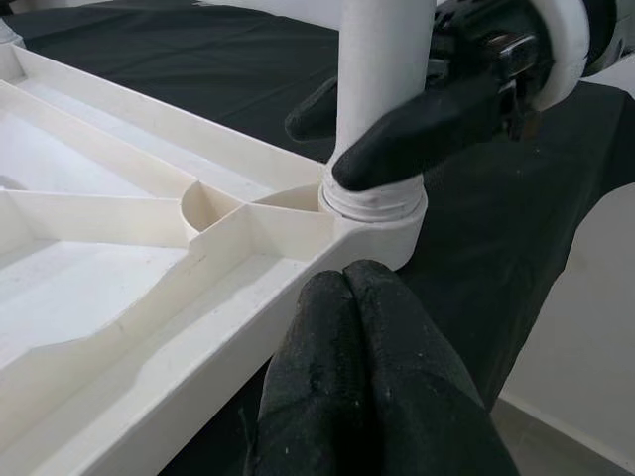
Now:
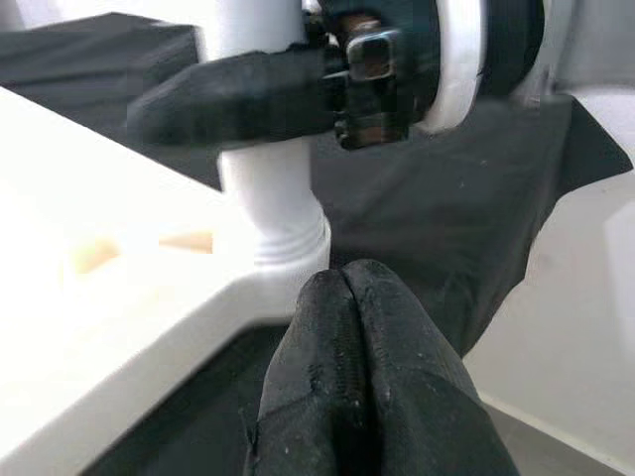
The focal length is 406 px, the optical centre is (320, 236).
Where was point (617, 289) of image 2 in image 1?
out of view
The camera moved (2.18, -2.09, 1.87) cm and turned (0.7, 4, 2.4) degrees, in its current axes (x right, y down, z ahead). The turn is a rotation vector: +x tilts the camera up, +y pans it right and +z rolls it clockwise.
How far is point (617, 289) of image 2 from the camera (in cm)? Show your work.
In image 1: out of view, so can't triangulate
Estimated depth ≈ 51.8 cm
